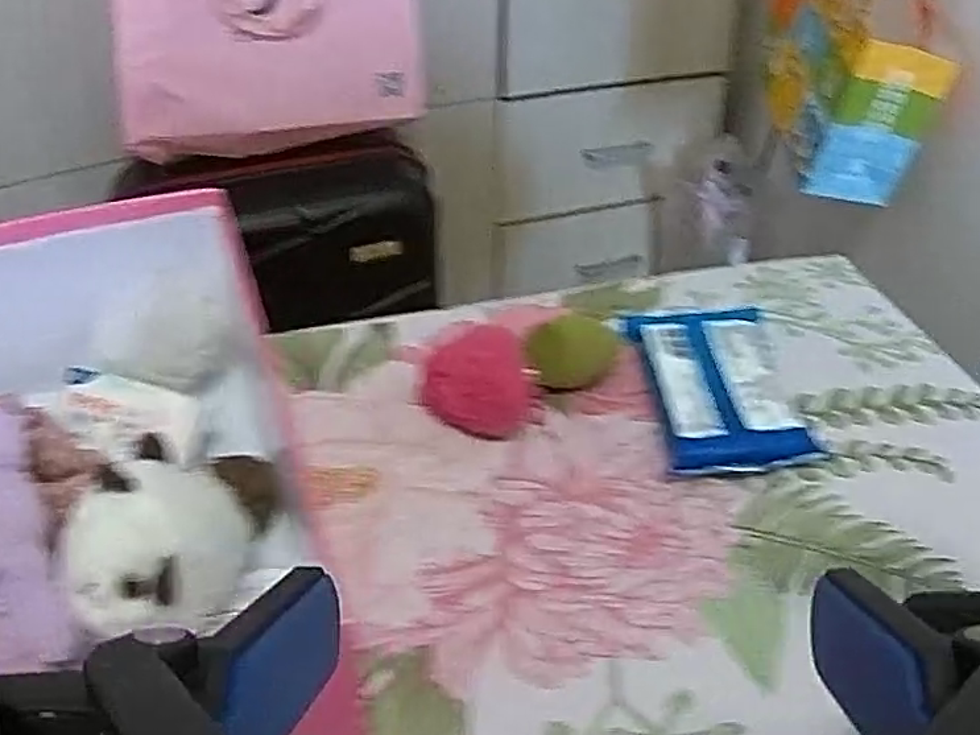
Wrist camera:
Query: Which way does the pompom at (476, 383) slide in the picture if it's pulled toward the blue wipes pack, left or right?
a. left
b. right
Result: b. right
Query: To put a marker next to the blue wipes pack on the side nearest the pompom, should it go on the left or right of the blue wipes pack in the photo?
a. right
b. left
Result: b. left
